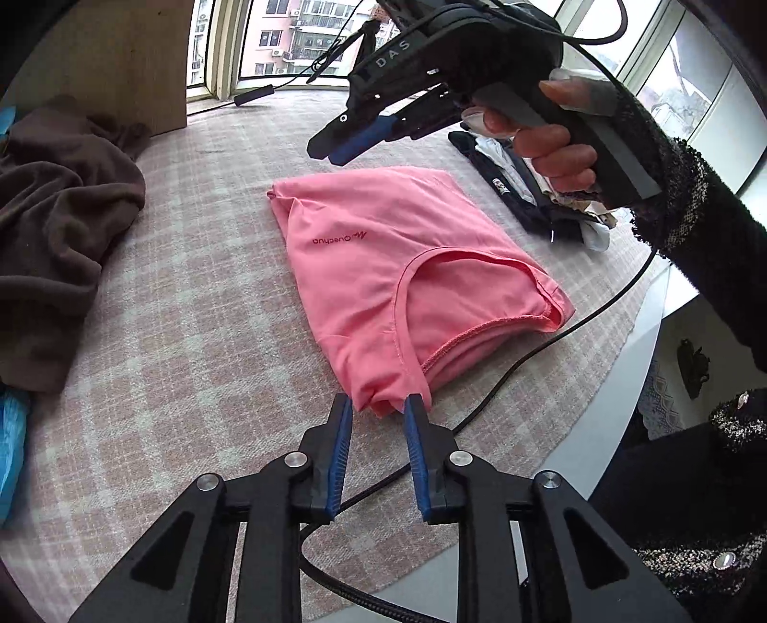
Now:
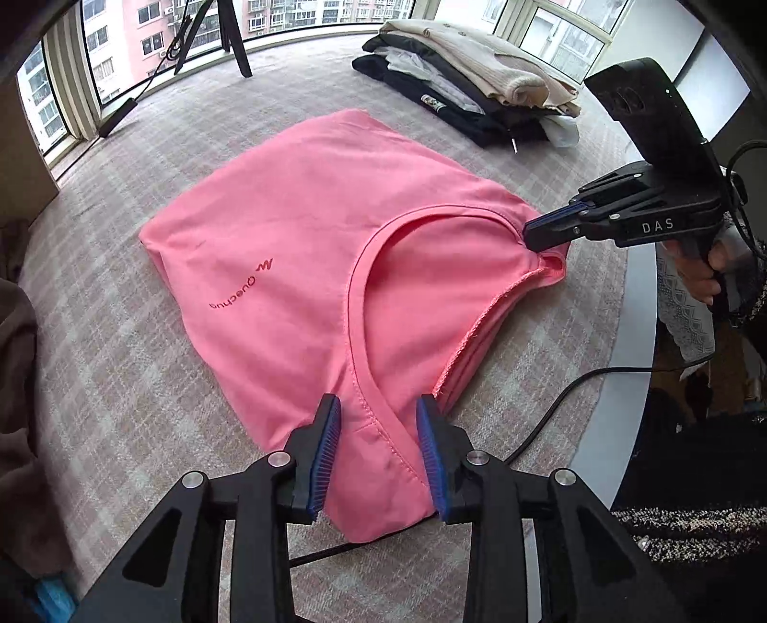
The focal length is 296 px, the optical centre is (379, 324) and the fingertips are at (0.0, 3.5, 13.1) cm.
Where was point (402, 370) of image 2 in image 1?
[425, 326]
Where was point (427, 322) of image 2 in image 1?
[448, 311]
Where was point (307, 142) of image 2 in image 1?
[405, 179]
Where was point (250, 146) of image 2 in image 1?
[361, 167]
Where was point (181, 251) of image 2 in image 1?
[305, 207]
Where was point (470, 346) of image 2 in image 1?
[473, 338]
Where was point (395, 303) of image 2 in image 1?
[431, 292]
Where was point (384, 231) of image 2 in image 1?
[439, 249]
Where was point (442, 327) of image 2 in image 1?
[457, 318]
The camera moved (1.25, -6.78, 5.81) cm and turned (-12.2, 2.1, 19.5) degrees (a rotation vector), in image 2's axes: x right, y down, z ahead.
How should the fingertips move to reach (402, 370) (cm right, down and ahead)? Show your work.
In image 1: (425, 326)
Lens distortion: small
Without the rotation = (425, 326) rotated by (12.2, -2.1, -19.5) degrees = (402, 249)
Disparity in y = 249 - 370 = -121 px
Pixels from centre = 249 - 324 = -75 px
Depth = (focal length × move down - pixels from centre × move ahead) / disparity = (296 × (-6.78) - (-75) × 5.81) / (-121) = (-2006.88 - (-435.75)) / (-121) = -1571.13 / (-121) = 13.0 cm
Right of the camera = (x - centre x) × depth / focal length = (402 - 379) × 13.0 / 296 = 1.0 cm
Down from the camera = (y - centre y) × depth / focal length = (370 - 324) × 13.0 / 296 = 2.0 cm
Offset = (right, down, depth) - fingertips = (1.0, 2.0, 13.0) - (0.0, 3.5, 13.1) = (1.0, -1.5, -0.1) cm
Between the fingers? maybe
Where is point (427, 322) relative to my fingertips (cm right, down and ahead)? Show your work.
In image 1: (448, 311)
Lens distortion: small
Without the rotation = (448, 311) rotated by (12.2, -2.1, -19.5) degrees = (420, 226)
Disparity in y = 226 - 322 = -96 px
Pixels from centre = 226 - 324 = -98 px
Depth = (focal length × move down - pixels from centre × move ahead) / disparity = (296 × (-6.78) - (-98) × 5.81) / (-96) = (-2006.88 - (-569.38)) / (-96) = -1437.5 / (-96) = 15.0 cm
Right of the camera = (x - centre x) × depth / focal length = (427 - 379) × 15.0 / 296 = 2.4 cm
Down from the camera = (y - centre y) × depth / focal length = (322 - 324) × 15.0 / 296 = -0.1 cm
Offset = (right, down, depth) - fingertips = (2.4, -0.1, 15.0) - (0.0, 3.5, 13.1) = (2.4, -3.6, 1.9) cm
Between the fingers? no
